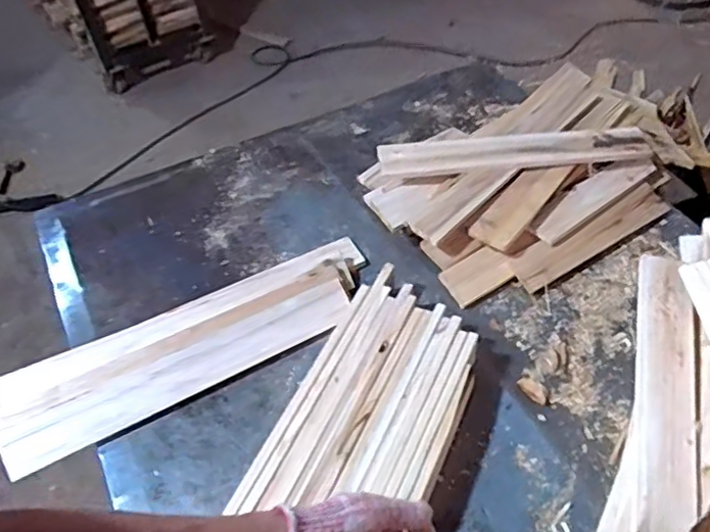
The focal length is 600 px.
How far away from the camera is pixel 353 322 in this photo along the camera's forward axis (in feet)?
2.831

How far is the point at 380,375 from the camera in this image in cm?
79.4

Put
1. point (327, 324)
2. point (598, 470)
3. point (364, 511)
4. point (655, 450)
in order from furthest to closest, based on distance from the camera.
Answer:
point (327, 324), point (598, 470), point (655, 450), point (364, 511)

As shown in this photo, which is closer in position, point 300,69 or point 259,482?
point 259,482

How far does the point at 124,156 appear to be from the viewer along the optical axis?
2411mm

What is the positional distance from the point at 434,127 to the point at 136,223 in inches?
23.26

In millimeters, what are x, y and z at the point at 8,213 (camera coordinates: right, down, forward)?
(-1148, -172, 2223)

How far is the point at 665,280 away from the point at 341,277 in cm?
48.7

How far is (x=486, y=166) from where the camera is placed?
100.1 centimetres

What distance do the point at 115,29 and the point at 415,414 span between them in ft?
7.722

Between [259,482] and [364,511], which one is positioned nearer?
[364,511]

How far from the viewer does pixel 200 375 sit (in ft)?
2.908

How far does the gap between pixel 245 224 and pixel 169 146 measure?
1.432 meters

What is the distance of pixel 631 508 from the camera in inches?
25.17

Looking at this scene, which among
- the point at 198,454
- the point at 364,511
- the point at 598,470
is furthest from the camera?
the point at 198,454

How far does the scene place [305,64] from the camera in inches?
106.57

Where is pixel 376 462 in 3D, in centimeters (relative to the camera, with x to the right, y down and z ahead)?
(2.8, 23.4, 71.7)

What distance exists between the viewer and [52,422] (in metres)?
0.841

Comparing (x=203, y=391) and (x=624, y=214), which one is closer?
(x=203, y=391)

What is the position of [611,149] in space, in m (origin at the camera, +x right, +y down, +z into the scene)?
(0.454, -0.206, 1.019)

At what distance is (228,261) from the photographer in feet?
3.483

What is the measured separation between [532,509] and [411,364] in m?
0.237

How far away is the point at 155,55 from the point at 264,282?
1.872m
